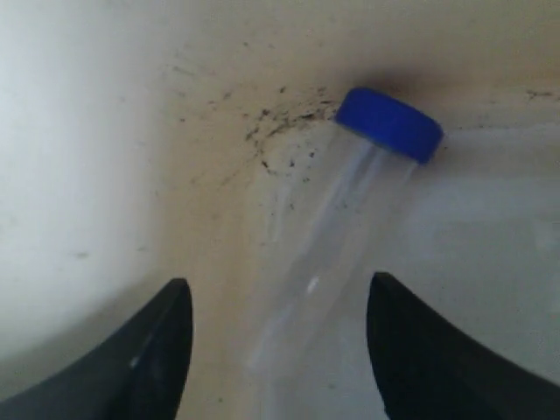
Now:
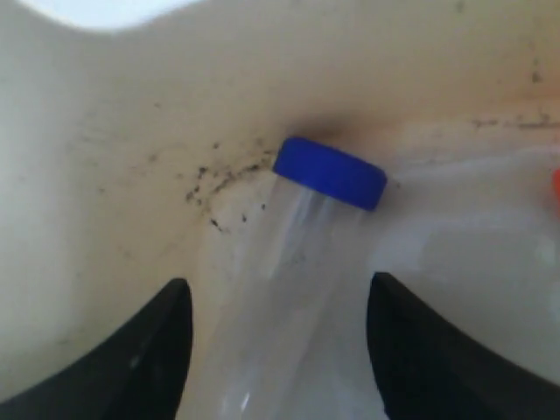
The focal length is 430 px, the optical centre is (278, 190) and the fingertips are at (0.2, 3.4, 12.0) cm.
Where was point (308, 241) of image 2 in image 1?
[354, 191]
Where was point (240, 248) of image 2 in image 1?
[285, 190]
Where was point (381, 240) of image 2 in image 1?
[422, 199]
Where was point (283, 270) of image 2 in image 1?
[327, 216]
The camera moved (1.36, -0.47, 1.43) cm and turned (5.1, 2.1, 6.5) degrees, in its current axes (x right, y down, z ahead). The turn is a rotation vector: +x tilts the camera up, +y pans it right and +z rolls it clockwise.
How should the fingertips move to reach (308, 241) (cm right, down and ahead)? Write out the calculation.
Match in image 1: (354, 191)
Lens distortion: small
With the camera's turn undone = (354, 191) rotated by (-5.1, -2.1, -6.5) degrees = (340, 221)
Parallax in x = 340 − 308 = 32 px
Pixels from centre = 340 − 278 = 62 px
Depth = (focal length × move right − pixels from centre × move ahead) / parallax = (430 × 1.36 − 62 × 1.43) / 32 = (584.8 − 88.66) / 32 = 496.14 / 32 = 15.5 cm
Right of the camera = (x − centre x) × depth / focal length = (308 − 278) × 15.5 / 430 = 1.1 cm
Down from the camera = (y − centre y) × depth / focal length = (241 − 190) × 15.5 / 430 = 1.8 cm
Offset = (right, down, depth) − fingertips = (1.1, 1.8, 15.5) − (0.2, 3.4, 12.0) = (0.9, -1.6, 3.5) cm
Would closing now pinch that exact spot? no
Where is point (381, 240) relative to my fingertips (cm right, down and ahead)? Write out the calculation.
Match in image 1: (422, 199)
Lens distortion: small
With the camera's turn undone = (422, 199) rotated by (-5.1, -2.1, -6.5) degrees = (408, 222)
Parallax in x = 408 − 381 = 27 px
Pixels from centre = 408 − 278 = 130 px
Depth = (focal length × move right − pixels from centre × move ahead) / parallax = (430 × 1.36 − 130 × 1.43) / 27 = (584.8 − 185.9) / 27 = 398.9 / 27 = 14.8 cm
Right of the camera = (x − centre x) × depth / focal length = (381 − 278) × 14.8 / 430 = 3.5 cm
Down from the camera = (y − centre y) × depth / focal length = (240 − 190) × 14.8 / 430 = 1.7 cm
Offset = (right, down, depth) − fingertips = (3.5, 1.7, 14.8) − (0.2, 3.4, 12.0) = (3.3, -1.7, 2.8) cm
Would closing now pinch that exact spot? no
